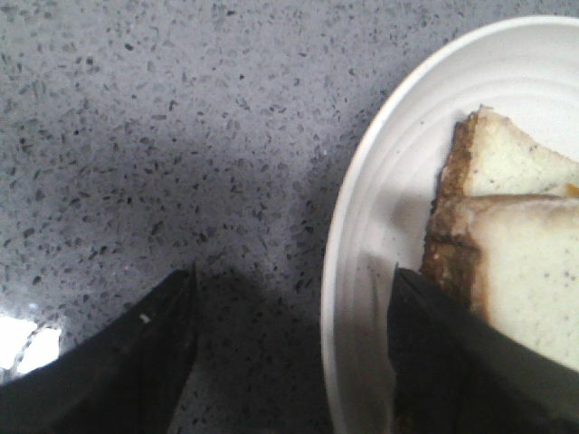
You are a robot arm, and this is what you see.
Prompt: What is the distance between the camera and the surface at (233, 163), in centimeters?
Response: 13.5 cm

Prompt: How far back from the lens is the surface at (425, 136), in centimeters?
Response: 15.0 cm

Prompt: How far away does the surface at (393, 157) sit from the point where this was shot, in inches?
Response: 5.6 in

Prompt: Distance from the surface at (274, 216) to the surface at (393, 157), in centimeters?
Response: 4.3 cm

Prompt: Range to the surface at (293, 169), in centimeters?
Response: 14.0 cm

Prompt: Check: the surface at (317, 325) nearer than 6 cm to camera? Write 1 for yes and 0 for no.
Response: 0

